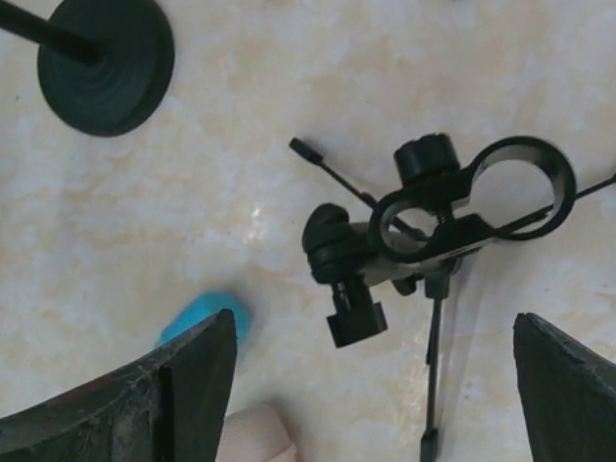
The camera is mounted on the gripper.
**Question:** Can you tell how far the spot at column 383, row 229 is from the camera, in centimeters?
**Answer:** 15.4 cm

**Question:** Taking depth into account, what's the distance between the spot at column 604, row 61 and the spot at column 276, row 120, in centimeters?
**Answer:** 20.7 cm

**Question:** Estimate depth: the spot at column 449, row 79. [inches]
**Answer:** 13.4 in

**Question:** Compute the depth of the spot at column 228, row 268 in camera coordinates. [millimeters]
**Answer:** 396 mm

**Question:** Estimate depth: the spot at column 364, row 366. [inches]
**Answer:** 13.9 in

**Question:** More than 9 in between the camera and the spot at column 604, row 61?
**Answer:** yes

